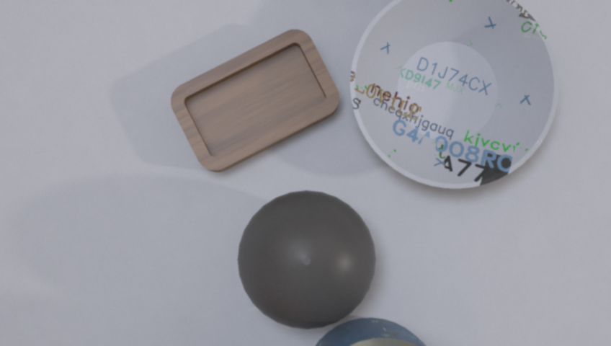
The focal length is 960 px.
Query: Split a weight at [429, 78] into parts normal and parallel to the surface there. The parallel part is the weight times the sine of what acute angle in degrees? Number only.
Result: 0
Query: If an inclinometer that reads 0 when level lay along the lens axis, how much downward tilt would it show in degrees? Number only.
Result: 86
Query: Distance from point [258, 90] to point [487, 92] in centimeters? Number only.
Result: 13
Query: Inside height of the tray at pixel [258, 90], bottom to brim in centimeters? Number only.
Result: 1
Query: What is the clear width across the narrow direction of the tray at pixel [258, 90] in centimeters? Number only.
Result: 4
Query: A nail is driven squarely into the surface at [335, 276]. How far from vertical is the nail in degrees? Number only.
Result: 24
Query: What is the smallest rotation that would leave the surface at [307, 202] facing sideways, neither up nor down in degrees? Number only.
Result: 37
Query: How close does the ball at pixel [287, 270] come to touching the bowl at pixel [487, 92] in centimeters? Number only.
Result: 3
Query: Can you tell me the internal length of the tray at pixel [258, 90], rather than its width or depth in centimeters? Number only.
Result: 7
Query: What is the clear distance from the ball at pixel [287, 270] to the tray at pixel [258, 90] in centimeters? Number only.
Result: 3
